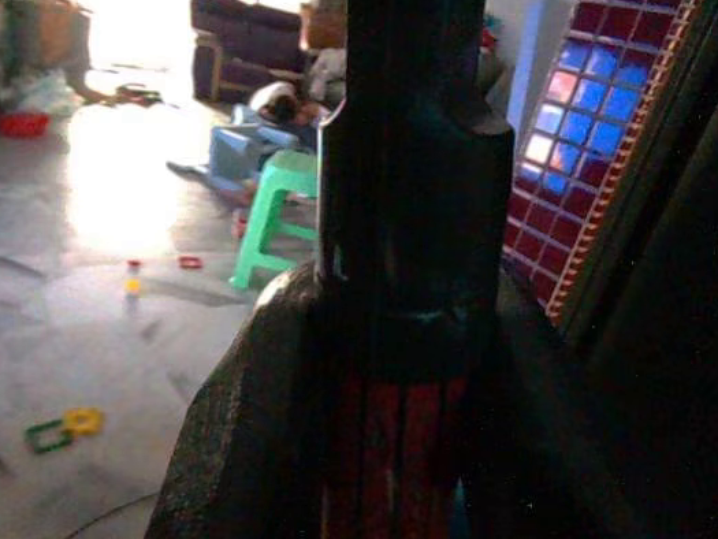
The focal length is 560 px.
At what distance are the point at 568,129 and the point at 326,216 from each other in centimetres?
89.6

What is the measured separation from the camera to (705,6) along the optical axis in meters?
0.748

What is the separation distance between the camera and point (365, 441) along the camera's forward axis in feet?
0.244

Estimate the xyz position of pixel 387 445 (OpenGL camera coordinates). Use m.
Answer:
(0.004, -0.023, -0.074)

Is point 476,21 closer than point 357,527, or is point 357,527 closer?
point 476,21

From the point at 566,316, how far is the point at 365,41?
3.061 feet

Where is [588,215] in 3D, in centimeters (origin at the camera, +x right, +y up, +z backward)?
(35.1, 8.3, -85.6)

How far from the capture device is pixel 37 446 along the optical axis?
3.416 feet

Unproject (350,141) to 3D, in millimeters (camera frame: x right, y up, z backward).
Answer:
(-1, 15, -63)

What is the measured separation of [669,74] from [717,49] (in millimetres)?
83

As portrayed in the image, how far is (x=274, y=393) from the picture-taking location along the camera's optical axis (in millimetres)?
63

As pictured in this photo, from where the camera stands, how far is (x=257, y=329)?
0.236 ft

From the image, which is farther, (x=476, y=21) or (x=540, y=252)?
(x=540, y=252)

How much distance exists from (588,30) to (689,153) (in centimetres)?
24.1

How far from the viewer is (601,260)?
893mm

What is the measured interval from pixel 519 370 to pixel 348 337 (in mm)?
21

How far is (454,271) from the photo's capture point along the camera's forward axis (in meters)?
0.064

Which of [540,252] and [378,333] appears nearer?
[378,333]

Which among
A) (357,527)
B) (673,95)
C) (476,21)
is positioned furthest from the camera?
(673,95)

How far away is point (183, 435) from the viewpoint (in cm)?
6.3

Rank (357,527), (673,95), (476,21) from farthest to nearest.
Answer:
(673,95) → (357,527) → (476,21)

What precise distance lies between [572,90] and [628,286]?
33.2 centimetres

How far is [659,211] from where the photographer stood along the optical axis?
873mm
